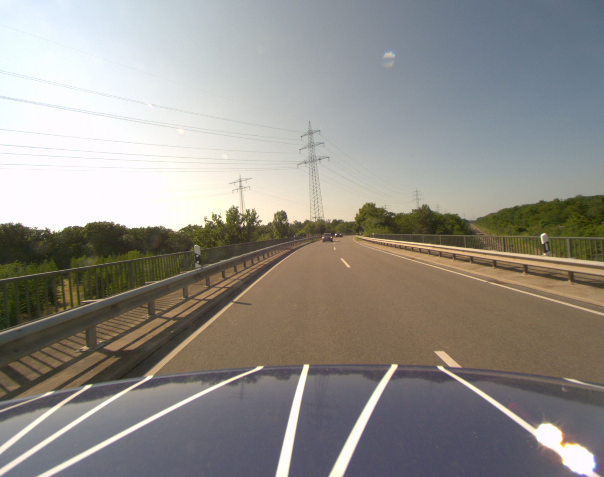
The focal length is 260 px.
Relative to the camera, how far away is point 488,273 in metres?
9.51

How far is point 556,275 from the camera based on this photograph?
617cm

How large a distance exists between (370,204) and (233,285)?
6844 centimetres

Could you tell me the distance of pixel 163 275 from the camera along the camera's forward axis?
7.11m

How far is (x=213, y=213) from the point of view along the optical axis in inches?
1106

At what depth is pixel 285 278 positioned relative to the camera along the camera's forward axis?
31.5 ft

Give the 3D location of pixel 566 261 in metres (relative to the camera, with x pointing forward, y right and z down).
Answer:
(7.20, 7.39, 0.64)

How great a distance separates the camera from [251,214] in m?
26.0

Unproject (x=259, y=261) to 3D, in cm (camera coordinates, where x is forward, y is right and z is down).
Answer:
(1413, -232, 123)

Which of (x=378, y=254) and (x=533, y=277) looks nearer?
(x=533, y=277)

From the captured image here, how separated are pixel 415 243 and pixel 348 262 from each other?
20.3 feet

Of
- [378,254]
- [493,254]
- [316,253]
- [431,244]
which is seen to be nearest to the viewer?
[493,254]

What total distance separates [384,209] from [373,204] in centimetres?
1257

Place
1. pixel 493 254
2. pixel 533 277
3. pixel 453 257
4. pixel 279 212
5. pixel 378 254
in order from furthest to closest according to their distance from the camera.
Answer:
pixel 279 212 → pixel 378 254 → pixel 453 257 → pixel 493 254 → pixel 533 277

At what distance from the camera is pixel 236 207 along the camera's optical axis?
28.6 metres

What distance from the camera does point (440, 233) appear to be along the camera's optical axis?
255 ft

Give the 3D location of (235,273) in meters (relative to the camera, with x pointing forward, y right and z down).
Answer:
(10.12, -2.57, 1.33)

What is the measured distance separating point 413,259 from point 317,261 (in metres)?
5.76

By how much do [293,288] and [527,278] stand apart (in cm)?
689

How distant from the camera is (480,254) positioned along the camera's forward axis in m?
11.0

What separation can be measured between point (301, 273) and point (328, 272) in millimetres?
1887

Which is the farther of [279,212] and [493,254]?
[279,212]

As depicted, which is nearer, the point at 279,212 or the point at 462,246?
the point at 462,246
